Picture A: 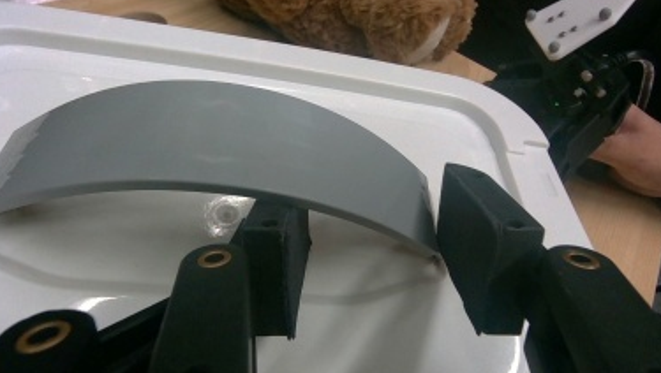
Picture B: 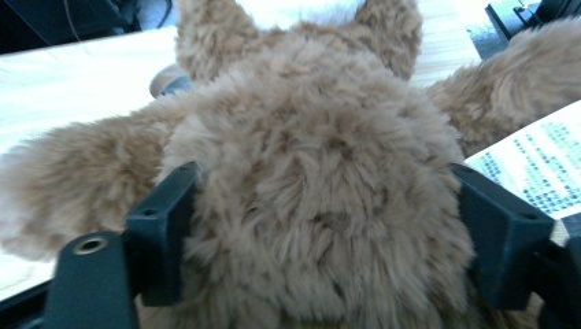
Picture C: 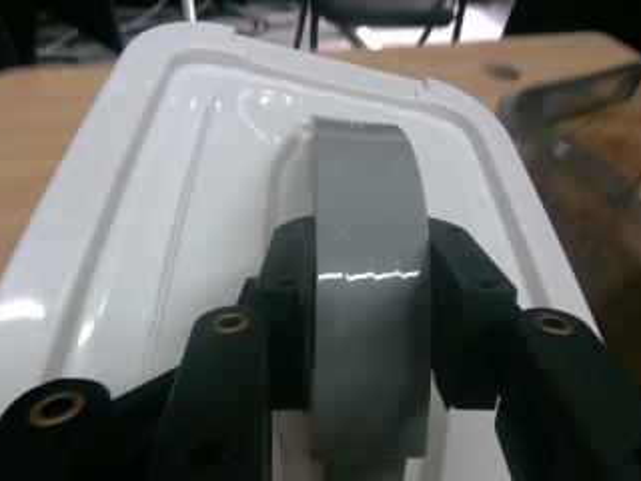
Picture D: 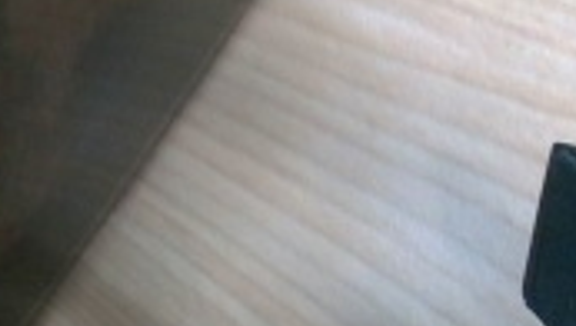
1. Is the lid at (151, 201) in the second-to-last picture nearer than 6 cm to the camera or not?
No.
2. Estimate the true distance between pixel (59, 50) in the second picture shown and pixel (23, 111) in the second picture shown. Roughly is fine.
~9 cm.
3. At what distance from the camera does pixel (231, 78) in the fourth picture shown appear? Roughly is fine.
~17 cm.
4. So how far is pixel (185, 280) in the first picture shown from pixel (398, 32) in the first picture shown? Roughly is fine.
~26 cm.
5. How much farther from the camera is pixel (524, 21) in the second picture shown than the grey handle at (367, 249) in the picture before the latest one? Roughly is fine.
91 cm.
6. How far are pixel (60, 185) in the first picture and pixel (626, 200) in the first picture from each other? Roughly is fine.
~41 cm.
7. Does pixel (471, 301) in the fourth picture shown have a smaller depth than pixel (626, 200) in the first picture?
Yes.
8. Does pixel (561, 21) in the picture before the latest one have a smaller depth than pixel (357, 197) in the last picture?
No.
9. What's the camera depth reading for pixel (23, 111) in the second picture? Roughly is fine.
~29 cm.
